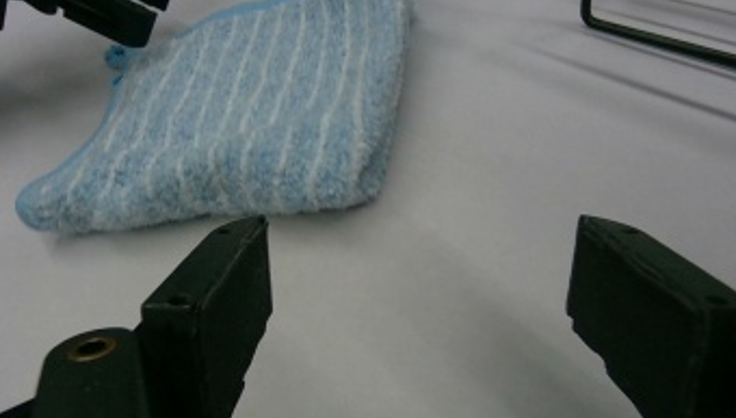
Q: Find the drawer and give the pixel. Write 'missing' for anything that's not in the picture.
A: missing
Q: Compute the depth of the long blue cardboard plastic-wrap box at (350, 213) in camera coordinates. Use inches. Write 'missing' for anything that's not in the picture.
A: missing
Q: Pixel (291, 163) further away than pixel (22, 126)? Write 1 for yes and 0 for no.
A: 0
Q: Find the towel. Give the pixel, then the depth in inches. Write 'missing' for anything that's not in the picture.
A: (254, 118), 8 inches
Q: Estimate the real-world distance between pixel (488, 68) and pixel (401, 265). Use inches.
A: 4 inches.
